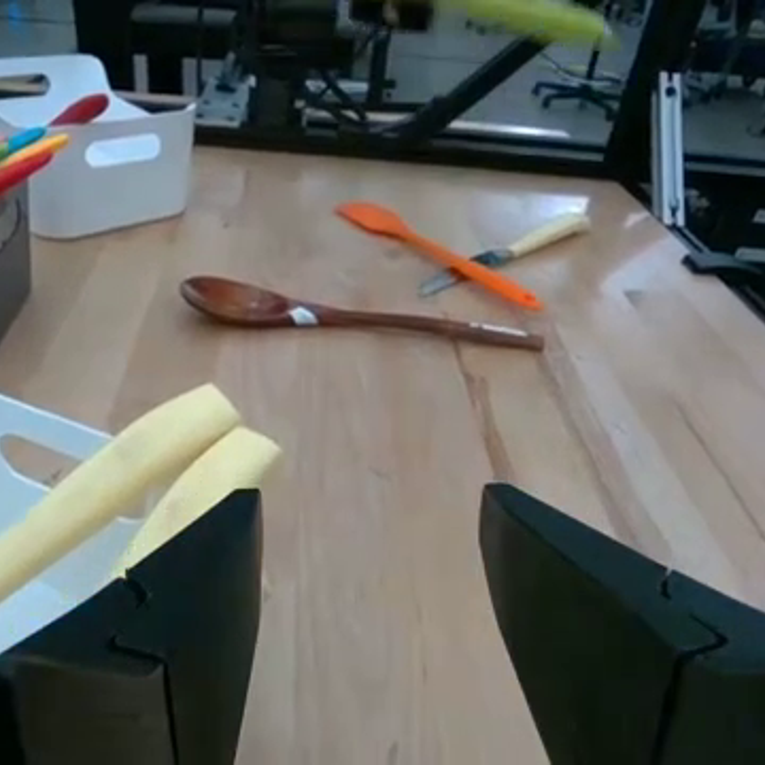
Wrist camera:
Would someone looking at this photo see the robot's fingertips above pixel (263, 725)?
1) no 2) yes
2) yes

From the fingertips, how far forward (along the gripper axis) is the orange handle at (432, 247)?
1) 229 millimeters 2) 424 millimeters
2) 424 millimeters

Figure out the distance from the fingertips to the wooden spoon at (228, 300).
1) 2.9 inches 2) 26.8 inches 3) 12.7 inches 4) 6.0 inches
3) 12.7 inches

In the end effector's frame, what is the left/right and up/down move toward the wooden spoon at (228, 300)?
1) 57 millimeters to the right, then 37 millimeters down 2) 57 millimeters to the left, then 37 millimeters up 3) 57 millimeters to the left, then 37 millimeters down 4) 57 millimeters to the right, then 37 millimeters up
3) 57 millimeters to the left, then 37 millimeters down

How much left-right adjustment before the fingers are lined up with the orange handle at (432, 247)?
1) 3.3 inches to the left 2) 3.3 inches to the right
2) 3.3 inches to the right

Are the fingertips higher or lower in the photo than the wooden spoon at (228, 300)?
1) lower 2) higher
1) lower

